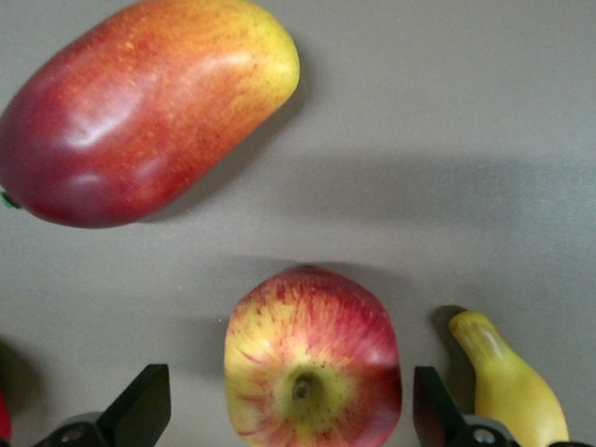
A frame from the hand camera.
Q: Tell me whether the point at [417, 92] is closer to the camera than the apple at [313, 373].
A: No
Q: Less than 30 centimetres between the lens and the point at [528, 200]?
A: Yes
Q: Identify the one closer to the camera: the point at [122, 5] or the point at [183, 39]. Use a full sentence.
A: In the comparison between the point at [122, 5] and the point at [183, 39], the closer to the camera is the point at [183, 39].
Q: Can you tell how far the point at [97, 246] is from the camera, in cm? Use a full sentence.
A: The point at [97, 246] sits 20.1 centimetres from the camera.
Q: Estimate depth: the point at [139, 138]. Report lengths in cm. Use a full sentence.
A: The point at [139, 138] has a depth from the camera of 14.2 centimetres.
Q: please estimate depth for the point at [25, 116]
Report lengths in cm. Use a full sentence.
A: Looking through the camera, the point at [25, 116] is about 14.2 centimetres away.
